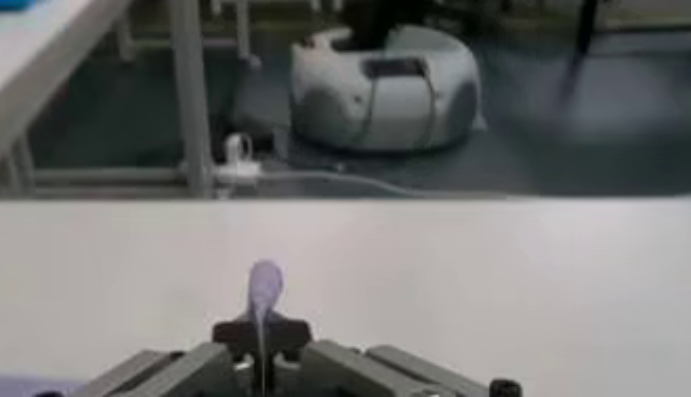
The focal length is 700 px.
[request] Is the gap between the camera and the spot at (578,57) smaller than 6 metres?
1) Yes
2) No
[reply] 1
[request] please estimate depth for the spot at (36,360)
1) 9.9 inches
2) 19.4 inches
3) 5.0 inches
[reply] 1
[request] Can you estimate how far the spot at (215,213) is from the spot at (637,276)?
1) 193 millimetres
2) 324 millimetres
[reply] 1
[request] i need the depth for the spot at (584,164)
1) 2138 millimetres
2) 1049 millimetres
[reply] 1
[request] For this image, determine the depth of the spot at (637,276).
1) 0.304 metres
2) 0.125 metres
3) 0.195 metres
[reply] 1
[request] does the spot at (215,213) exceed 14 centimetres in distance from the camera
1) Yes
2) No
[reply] 1
